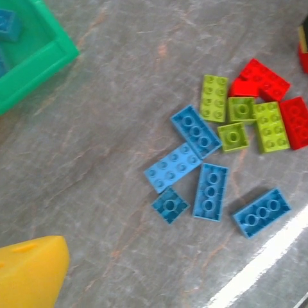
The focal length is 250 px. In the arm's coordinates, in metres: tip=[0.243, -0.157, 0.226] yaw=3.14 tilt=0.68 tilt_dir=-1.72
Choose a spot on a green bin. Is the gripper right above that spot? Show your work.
Green bin: at (38, 64)
Spot straight below the gripper: (174, 223)
Offset right in the picture ≈ -0.158 m
Offset up in the picture ≈ 0.180 m
Picture right, in the arm's axes = (cos(yaw), sin(yaw)) = (cos(3.14), sin(3.14)) = (-1.000, 0.002)
Picture up, in the arm's axes = (-sin(yaw), cos(yaw)) = (-0.002, -1.000)
Move = offset right × picture right + offset up × picture up = -0.158 × (-1.000, 0.002) + 0.180 × (-0.002, -1.000) = (0.158, -0.180) m
Goal = tip + move = (0.243, -0.157) + (0.158, -0.180) = (0.401, -0.337) m
Length of the move = √(0.158² + (-0.180)²) = 0.240 m
Lined up (within 0.02 m)? 0.240 ≥ 0.02, so no
